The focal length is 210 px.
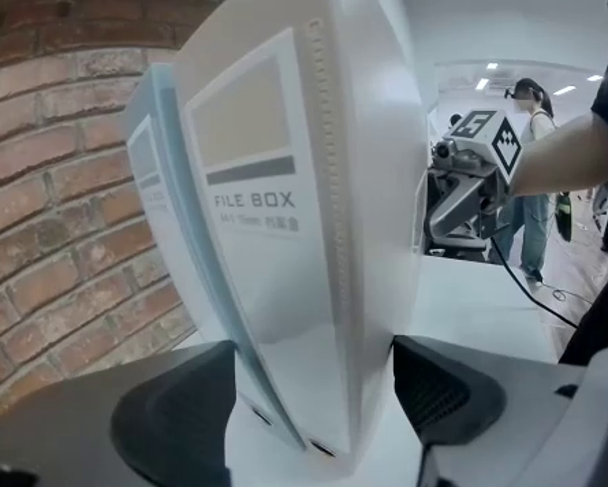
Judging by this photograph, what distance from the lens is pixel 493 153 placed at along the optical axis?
16.3 cm

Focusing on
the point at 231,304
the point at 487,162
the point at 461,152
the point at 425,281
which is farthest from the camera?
the point at 425,281

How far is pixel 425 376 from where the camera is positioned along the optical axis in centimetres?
5.6

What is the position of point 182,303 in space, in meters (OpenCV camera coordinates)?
(-0.233, 0.114, 0.359)

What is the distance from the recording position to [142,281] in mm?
298

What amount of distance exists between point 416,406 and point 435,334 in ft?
0.950

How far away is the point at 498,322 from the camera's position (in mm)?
258

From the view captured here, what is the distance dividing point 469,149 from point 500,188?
6.0cm

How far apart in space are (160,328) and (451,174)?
1.710 ft

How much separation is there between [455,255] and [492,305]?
58.2cm

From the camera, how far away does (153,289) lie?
31.5cm

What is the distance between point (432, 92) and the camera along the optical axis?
79.58 inches

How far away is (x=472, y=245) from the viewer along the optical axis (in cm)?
73.9

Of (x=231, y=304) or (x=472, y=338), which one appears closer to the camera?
(x=231, y=304)

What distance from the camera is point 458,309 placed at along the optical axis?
1.021ft

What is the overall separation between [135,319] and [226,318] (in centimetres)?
34.3

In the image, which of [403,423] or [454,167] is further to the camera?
[454,167]

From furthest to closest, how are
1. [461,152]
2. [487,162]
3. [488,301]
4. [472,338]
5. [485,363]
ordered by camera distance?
1. [488,301]
2. [472,338]
3. [461,152]
4. [487,162]
5. [485,363]

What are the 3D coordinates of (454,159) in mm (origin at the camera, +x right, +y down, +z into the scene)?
(189, -107, 213)

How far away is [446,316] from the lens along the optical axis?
1.003 feet

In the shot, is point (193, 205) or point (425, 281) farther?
point (425, 281)

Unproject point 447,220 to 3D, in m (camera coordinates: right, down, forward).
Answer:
(0.140, -0.022, 0.175)

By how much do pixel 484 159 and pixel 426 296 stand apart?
0.905 feet
